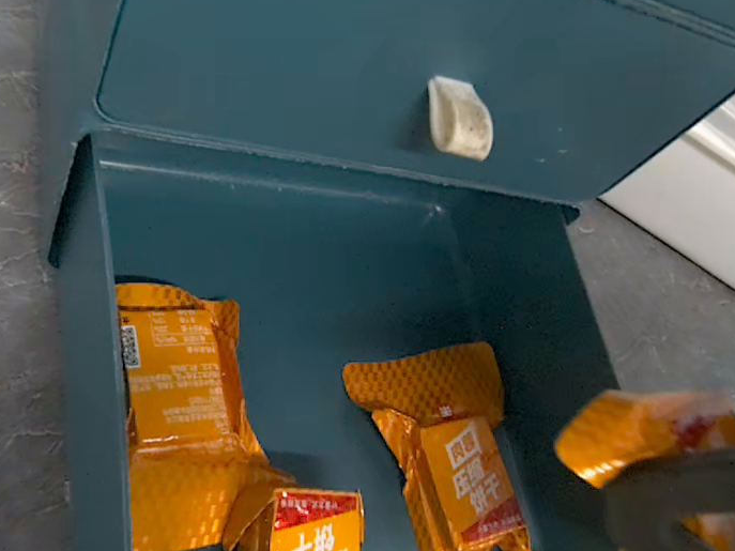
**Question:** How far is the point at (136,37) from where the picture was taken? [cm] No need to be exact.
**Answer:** Roughly 16 cm

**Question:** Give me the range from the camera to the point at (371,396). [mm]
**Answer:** Roughly 278 mm

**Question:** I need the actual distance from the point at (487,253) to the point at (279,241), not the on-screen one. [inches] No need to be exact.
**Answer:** Roughly 4 in

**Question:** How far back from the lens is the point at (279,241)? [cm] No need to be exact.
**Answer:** Roughly 29 cm

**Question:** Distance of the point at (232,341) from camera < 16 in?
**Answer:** Yes

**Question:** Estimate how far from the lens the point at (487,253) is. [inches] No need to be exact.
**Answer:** Roughly 13 in

